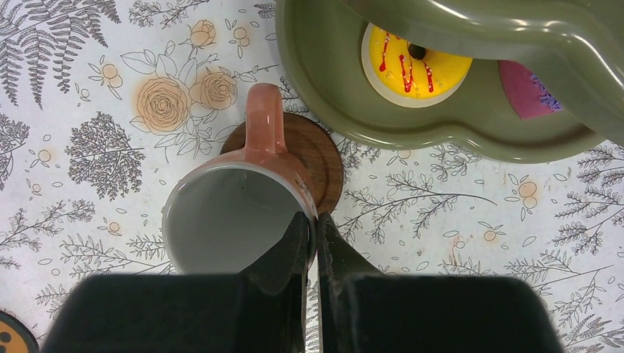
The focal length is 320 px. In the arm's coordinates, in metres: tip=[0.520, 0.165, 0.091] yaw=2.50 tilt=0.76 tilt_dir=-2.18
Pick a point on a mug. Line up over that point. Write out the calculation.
Mug: pixel (237, 198)
Spot straight below the gripper: (318, 193)
Offset right in the picture: about -0.045 m
Offset up in the picture: about 0.004 m
Picture right, in the arm's axes = (cos(yaw), sin(yaw)) = (cos(2.50), sin(2.50)) = (-0.801, 0.598)
Picture up, in the arm's axes = (-sin(yaw), cos(yaw)) = (-0.598, -0.801)
Move = offset right * picture right + offset up * picture up = -0.045 * (-0.801, 0.598) + 0.004 * (-0.598, -0.801) = (0.034, -0.030) m
Goal = tip + move = (0.520, 0.165) + (0.034, -0.030) = (0.554, 0.135) m
Distance to move = sqrt(0.034^2 + (-0.030)^2) = 0.045 m
Lined up to begin with (within 0.02 m)? 0.045 >= 0.02, so no
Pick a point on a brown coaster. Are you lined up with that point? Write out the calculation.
Brown coaster: pixel (310, 145)
Spot straight below the gripper: (318, 193)
Offset right in the picture: about -0.004 m
Offset up in the picture: about 0.034 m
Picture right, in the arm's axes = (cos(yaw), sin(yaw)) = (cos(2.50), sin(2.50)) = (-0.801, 0.598)
Picture up, in the arm's axes = (-sin(yaw), cos(yaw)) = (-0.598, -0.801)
Move = offset right * picture right + offset up * picture up = -0.004 * (-0.801, 0.598) + 0.034 * (-0.598, -0.801) = (-0.017, -0.030) m
Goal = tip + move = (0.520, 0.165) + (-0.017, -0.030) = (0.503, 0.135) m
Distance to move = sqrt((-0.017)^2 + (-0.030)^2) = 0.034 m
Lined up (within 0.02 m)? 0.034 >= 0.02, so no
